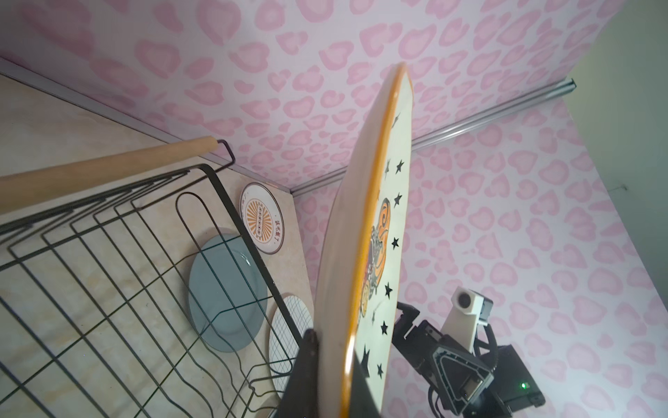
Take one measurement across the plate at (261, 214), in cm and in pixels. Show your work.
True size ≈ 19.9 cm
Edge pixels: (247, 184), (277, 250)
Size in pixels = sqrt((277 - 247)^2 + (250 - 184)^2) = 72 px
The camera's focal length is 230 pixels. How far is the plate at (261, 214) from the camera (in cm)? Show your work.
Distance from the camera = focal length * true size / size in pixels = 230 * 19.9 / 72 = 63.6 cm
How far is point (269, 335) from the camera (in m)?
0.584
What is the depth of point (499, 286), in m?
0.718
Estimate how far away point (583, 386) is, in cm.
62.7
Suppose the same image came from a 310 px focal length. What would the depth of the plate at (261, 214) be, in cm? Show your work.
Distance from the camera = focal length * true size / size in pixels = 310 * 19.9 / 72 = 85.7 cm
